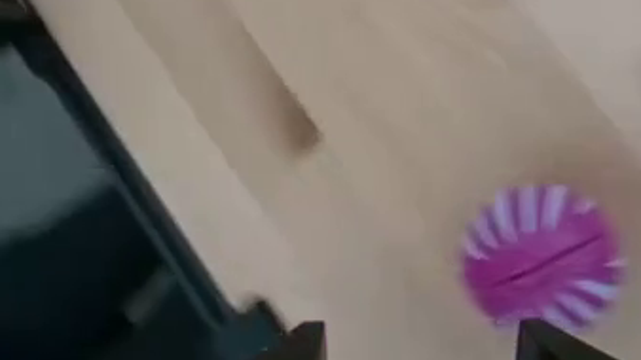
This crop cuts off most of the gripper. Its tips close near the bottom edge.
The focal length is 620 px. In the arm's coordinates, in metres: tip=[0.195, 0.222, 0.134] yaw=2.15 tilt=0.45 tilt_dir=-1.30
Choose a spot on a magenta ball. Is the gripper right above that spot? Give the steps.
Magenta ball: at (543, 260)
Spot straight below the gripper: (528, 233)
Gap right in the picture ≈ 0.006 m
Gap up in the picture ≈ -0.009 m
Picture right, in the arm's axes = (cos(yaw), sin(yaw)) = (cos(2.15), sin(2.15)) = (-0.547, 0.837)
Picture up, in the arm's axes = (-sin(yaw), cos(yaw)) = (-0.837, -0.547)
Move = gap right × picture right + gap up × picture up = 0.006 × (-0.547, 0.837) + (-0.009) × (-0.837, -0.547) = (0.004, 0.010) m
Target = tip + move = (0.195, 0.222) + (0.004, 0.010) = (0.199, 0.232) m
Length of the move = √(0.004² + 0.010²) = 0.011 m
Lined up (within 0.02 m)? 0.011 < 0.02, so yes
